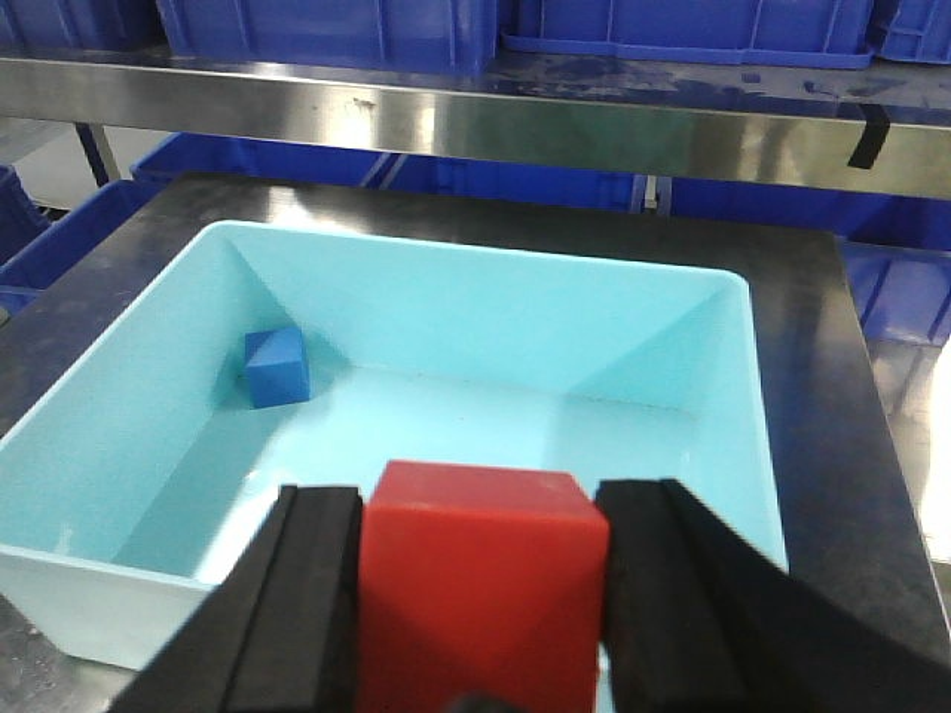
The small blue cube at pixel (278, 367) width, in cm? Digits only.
3.7
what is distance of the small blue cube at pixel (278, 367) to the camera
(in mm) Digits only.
446
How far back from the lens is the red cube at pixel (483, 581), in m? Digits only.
0.098
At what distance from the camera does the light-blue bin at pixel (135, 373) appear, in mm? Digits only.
384
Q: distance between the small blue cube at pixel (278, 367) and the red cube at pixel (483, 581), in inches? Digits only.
14.5
